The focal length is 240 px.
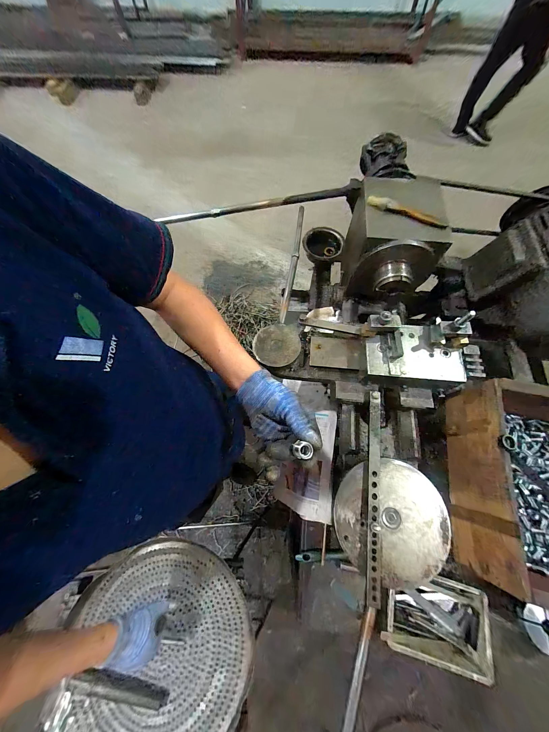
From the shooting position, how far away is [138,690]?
1.556ft

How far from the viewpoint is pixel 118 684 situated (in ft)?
1.549

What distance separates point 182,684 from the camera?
479 millimetres

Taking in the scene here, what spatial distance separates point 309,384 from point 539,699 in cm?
183.2

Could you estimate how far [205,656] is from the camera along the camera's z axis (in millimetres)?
496

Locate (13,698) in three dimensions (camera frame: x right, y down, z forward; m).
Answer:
(-0.300, 0.383, 0.276)

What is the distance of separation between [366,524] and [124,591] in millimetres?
550

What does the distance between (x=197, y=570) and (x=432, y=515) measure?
1.665 ft

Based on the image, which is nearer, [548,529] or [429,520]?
[429,520]

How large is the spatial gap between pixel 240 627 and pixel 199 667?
0.349 feet

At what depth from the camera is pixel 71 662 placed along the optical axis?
330mm

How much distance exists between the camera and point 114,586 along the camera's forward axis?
0.532m

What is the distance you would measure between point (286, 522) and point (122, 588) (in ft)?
2.428

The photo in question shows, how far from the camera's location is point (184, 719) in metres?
0.457

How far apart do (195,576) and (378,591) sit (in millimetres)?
401

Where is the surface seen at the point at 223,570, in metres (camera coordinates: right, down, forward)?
(-0.115, 0.462, 0.542)

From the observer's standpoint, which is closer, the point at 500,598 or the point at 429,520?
the point at 429,520

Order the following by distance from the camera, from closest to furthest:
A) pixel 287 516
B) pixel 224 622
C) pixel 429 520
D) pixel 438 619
1. pixel 429 520
2. pixel 438 619
3. pixel 224 622
4. pixel 287 516

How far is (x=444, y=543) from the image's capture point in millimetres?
392

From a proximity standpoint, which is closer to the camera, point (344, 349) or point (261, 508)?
point (344, 349)

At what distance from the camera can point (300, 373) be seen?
511 millimetres

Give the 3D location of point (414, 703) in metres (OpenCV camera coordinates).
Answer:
(0.560, 1.350, 0.959)

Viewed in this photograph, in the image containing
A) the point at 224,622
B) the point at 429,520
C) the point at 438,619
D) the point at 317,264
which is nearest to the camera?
the point at 429,520
